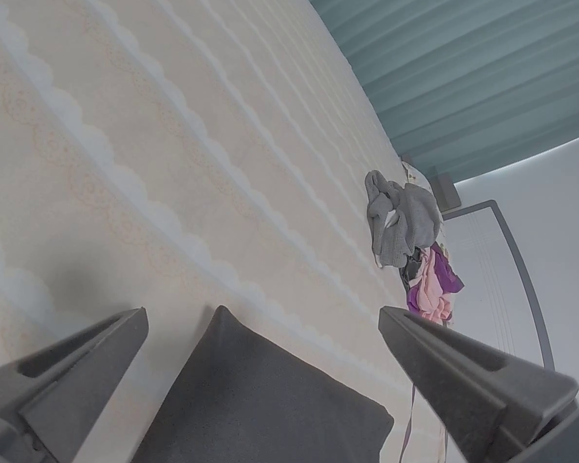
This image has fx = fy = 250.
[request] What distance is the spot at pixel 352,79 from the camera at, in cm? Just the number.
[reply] 86.6
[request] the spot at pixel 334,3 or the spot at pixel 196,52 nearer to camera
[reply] spot at pixel 196,52
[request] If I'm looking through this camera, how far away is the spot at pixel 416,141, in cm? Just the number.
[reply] 148.6
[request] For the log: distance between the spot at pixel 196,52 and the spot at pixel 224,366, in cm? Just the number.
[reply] 25.1
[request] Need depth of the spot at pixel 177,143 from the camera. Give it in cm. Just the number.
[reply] 15.4
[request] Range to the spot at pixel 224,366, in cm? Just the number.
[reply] 13.6
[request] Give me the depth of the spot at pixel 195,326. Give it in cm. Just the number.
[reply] 14.2
